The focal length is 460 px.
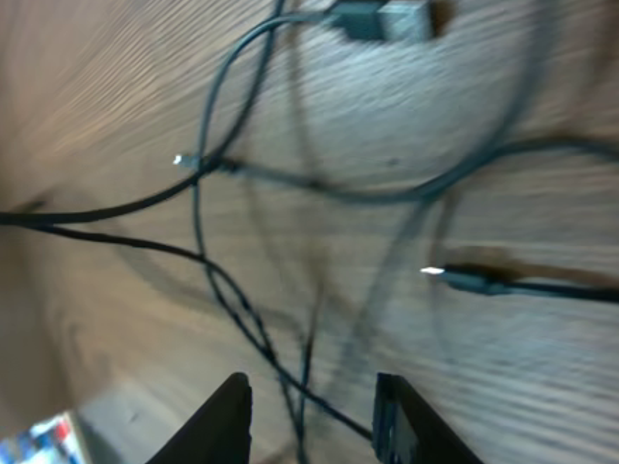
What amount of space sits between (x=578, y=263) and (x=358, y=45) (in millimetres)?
96

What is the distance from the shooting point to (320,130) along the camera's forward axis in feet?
0.578

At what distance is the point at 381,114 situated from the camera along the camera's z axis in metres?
0.153

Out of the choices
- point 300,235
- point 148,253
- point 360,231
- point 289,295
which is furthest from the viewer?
point 148,253

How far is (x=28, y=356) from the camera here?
77.6cm

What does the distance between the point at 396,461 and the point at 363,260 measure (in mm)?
105

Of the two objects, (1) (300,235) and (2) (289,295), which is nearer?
(1) (300,235)

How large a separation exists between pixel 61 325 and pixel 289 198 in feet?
2.149

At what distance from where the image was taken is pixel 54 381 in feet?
2.639

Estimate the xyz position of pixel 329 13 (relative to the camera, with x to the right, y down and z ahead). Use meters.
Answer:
(0.007, -0.075, 0.155)

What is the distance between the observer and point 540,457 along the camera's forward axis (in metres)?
0.146

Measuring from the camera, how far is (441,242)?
15.0cm

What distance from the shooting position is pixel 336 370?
214 mm

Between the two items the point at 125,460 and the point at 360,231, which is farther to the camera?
the point at 125,460

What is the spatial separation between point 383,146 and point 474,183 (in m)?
0.035

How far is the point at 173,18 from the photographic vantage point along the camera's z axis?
229 millimetres

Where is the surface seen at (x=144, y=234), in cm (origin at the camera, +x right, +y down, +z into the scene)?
(-12.3, 0.2, 34.2)

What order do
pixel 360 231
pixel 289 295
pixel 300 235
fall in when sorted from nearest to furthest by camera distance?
pixel 360 231 → pixel 300 235 → pixel 289 295

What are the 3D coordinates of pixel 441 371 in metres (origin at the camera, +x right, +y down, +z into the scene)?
(0.049, 0.052, 0.167)

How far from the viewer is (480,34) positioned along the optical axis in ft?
0.398

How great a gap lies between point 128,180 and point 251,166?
15.5 cm

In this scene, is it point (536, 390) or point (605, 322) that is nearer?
point (605, 322)

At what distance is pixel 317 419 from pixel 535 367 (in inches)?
5.28
